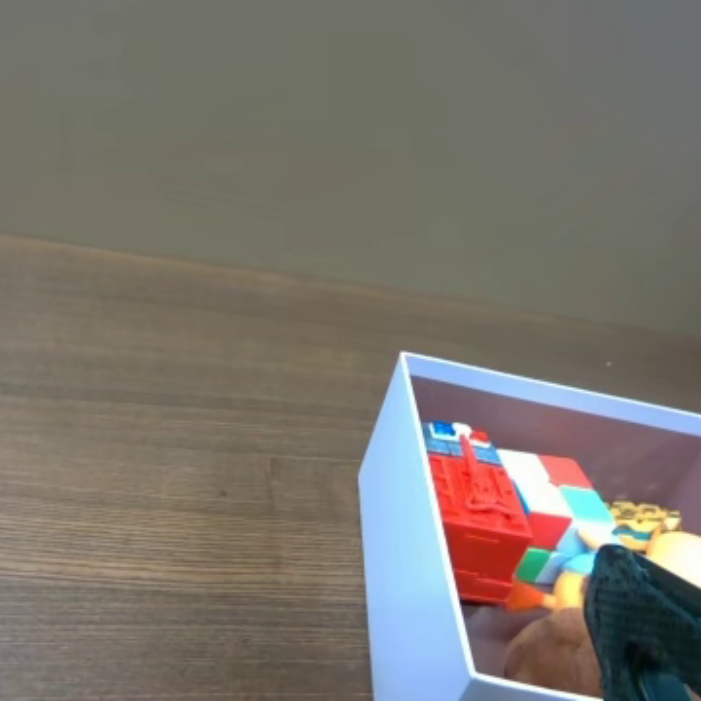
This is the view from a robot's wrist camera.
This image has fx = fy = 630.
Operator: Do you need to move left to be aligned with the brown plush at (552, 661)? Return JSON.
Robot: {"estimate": false}
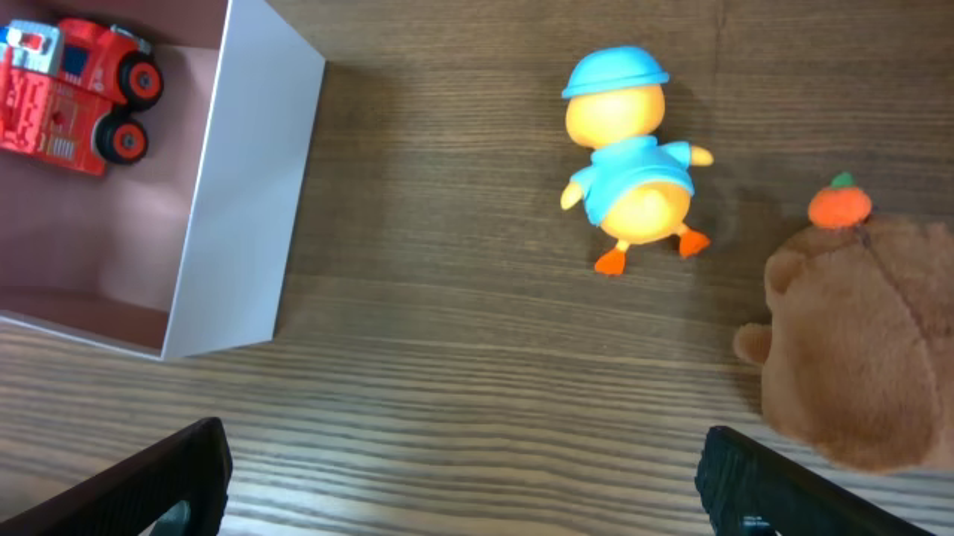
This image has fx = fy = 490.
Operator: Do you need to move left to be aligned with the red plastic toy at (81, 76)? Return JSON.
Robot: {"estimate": true}
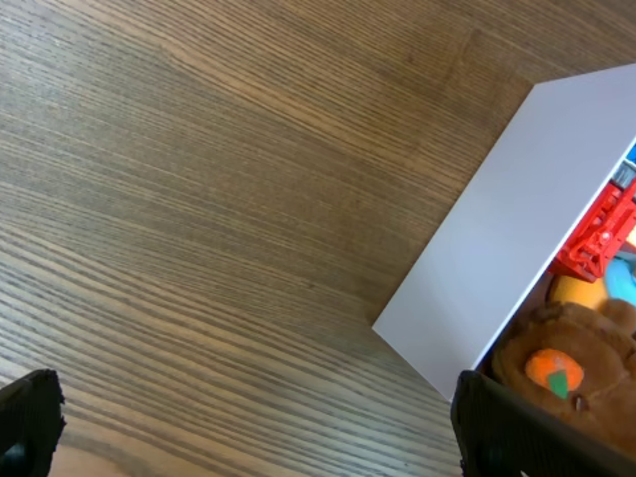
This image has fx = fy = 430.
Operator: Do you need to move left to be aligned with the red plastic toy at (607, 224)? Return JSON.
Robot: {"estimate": false}
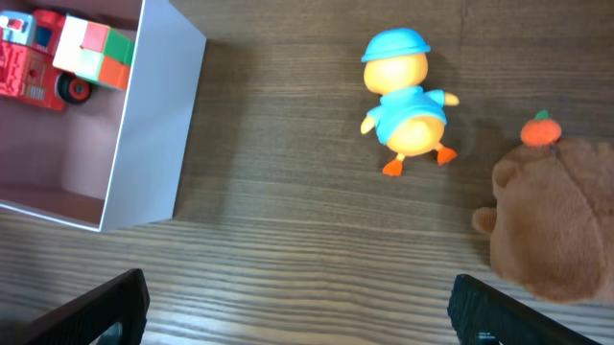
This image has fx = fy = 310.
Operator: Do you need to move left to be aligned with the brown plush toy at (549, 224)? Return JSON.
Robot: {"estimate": false}
